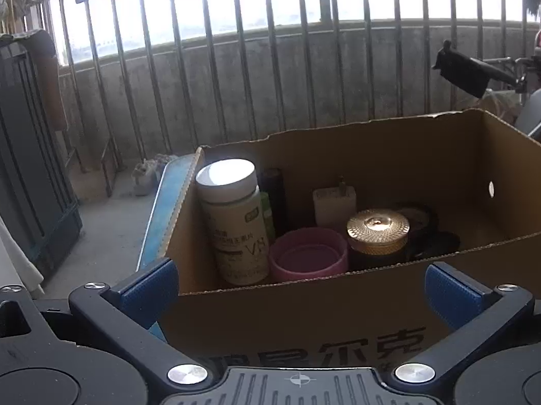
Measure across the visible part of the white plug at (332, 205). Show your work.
Actual size ≈ 5.4 cm
Edges: (314, 208), (356, 203)
Apparent size = √((356 - 314)² + (208 - 203)²) = 42 px
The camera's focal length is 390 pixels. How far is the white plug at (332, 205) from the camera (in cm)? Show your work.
Depth = focal length × actual size / apparent size = 390 × 5.4 / 42 = 50.1 cm
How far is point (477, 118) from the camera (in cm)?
47.9
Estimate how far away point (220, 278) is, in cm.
42.9
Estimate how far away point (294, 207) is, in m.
0.51
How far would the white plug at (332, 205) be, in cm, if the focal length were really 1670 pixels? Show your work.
Depth = focal length × actual size / apparent size = 1670 × 5.4 / 42 = 214.7 cm
